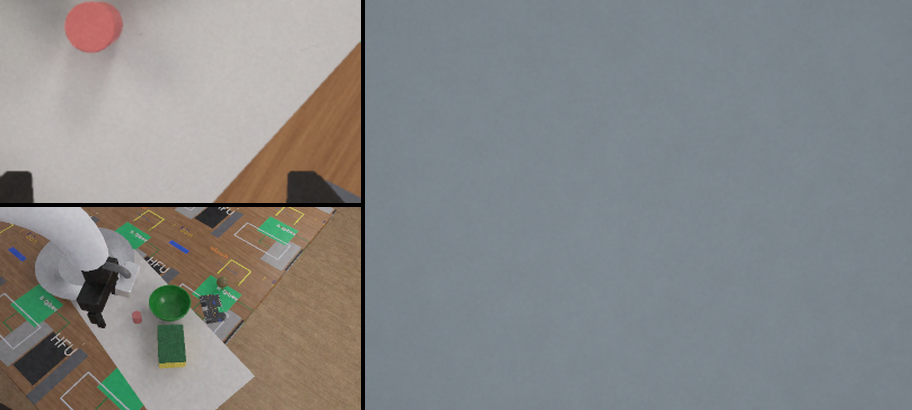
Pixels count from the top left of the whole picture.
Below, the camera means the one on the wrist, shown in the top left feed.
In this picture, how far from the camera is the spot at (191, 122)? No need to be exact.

20 centimetres

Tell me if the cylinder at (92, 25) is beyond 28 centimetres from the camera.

No

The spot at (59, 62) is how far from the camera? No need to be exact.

19 centimetres

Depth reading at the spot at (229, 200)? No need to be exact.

21 centimetres

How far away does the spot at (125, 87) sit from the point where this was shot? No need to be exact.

20 centimetres

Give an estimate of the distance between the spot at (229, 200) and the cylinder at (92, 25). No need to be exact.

12 centimetres

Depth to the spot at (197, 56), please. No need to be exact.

19 centimetres

